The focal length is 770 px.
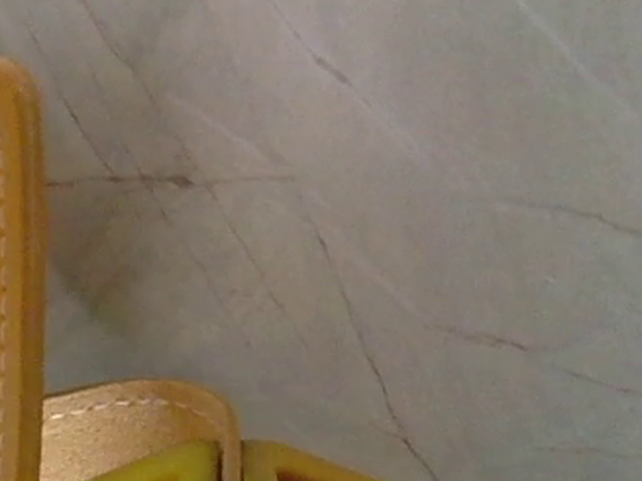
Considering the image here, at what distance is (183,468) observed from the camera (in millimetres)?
83

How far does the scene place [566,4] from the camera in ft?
0.271

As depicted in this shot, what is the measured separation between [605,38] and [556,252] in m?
0.024

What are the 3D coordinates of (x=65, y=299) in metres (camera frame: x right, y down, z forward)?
(-0.036, 0.008, 0.105)

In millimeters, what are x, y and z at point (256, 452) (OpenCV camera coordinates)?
(-7, 24, 87)

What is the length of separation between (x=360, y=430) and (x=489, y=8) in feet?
0.176

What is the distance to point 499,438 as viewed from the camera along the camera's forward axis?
0.098 m

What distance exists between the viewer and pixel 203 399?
10.3cm

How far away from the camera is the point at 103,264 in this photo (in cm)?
10.2

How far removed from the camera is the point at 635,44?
83 millimetres

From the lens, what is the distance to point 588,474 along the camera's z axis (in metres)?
0.097

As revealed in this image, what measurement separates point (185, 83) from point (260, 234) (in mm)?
21

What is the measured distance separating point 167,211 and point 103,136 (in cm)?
1.3

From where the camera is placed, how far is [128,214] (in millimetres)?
99

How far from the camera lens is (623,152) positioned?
3.38 inches

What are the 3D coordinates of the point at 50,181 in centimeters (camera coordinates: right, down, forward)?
(-3.7, -0.8, 10.0)

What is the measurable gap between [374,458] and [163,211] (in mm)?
42
